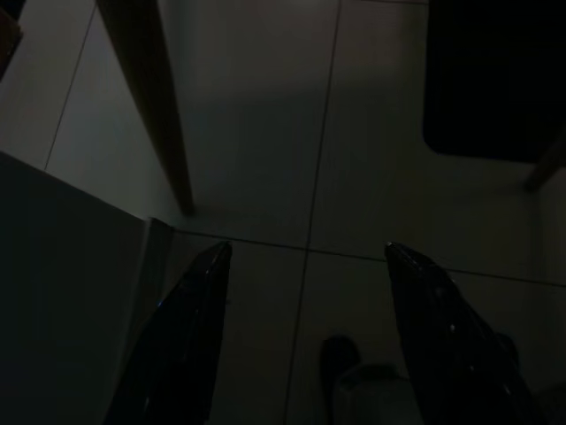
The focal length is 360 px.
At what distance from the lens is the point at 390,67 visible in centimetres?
78.5

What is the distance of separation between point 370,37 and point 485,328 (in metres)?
0.857

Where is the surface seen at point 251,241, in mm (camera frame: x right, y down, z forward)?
(-62, 55, 696)

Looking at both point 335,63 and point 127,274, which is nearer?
point 127,274

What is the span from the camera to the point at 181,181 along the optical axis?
558 mm

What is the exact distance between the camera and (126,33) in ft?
0.969

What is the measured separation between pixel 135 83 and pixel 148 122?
6.1 centimetres

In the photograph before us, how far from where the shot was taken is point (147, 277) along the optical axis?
0.625 meters

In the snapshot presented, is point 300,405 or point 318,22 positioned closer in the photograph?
point 300,405

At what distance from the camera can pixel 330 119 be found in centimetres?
75.4

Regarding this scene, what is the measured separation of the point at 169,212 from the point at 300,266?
285mm

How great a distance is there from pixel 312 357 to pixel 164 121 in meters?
0.476

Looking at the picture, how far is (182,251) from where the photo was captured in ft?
2.291

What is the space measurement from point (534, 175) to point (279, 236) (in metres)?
0.511

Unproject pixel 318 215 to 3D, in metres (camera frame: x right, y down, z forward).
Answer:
(0.070, 0.005, 0.700)

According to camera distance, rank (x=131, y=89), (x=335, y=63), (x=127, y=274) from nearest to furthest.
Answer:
(x=131, y=89) → (x=127, y=274) → (x=335, y=63)

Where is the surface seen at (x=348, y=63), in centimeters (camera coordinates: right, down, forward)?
(14.7, -33.4, 78.8)

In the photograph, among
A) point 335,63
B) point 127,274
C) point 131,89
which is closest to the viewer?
point 131,89

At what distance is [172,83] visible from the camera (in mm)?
381

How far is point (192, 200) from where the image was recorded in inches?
26.42

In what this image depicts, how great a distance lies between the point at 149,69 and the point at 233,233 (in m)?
0.408

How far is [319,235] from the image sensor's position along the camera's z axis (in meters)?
0.691
